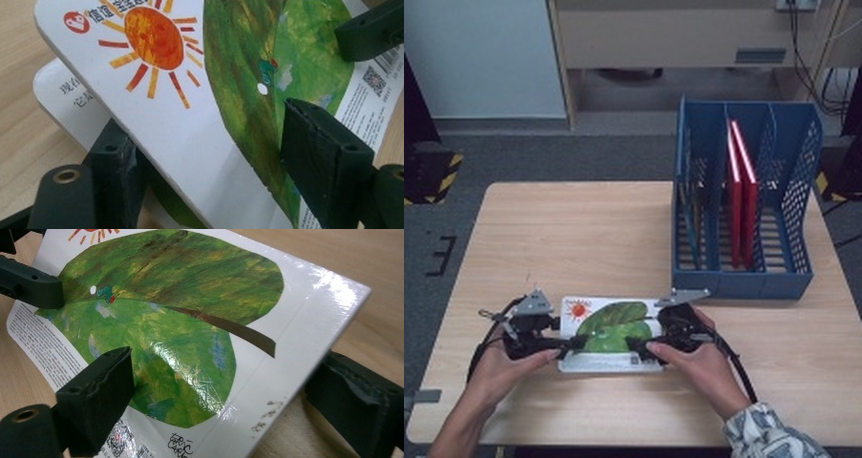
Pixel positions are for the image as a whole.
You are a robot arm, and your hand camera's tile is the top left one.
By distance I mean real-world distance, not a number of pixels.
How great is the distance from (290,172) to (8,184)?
0.358 ft

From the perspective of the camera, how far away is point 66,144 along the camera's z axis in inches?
5.12

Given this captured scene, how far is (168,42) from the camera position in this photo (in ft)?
0.291

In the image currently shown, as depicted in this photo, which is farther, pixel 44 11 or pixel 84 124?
pixel 84 124

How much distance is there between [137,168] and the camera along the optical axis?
0.262 ft

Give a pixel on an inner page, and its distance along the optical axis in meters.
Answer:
(59, 96), 0.099 meters

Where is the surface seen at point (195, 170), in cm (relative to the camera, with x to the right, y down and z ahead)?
(-0.2, 1.5, 8.0)

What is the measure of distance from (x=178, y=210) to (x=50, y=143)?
0.071 metres

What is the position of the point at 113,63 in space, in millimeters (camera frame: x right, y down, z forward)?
(-24, -13, 77)

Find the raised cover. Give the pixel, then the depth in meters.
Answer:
[189, 90], 0.087 meters

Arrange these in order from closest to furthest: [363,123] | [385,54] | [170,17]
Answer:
[170,17], [363,123], [385,54]

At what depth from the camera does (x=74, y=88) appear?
0.103m

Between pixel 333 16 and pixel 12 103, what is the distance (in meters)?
0.173

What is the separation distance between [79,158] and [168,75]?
0.228 ft

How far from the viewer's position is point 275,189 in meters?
0.093

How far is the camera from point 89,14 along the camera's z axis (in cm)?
7.8

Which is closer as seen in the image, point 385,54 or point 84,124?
point 84,124

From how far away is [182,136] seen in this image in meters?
0.081

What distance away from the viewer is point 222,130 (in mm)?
89
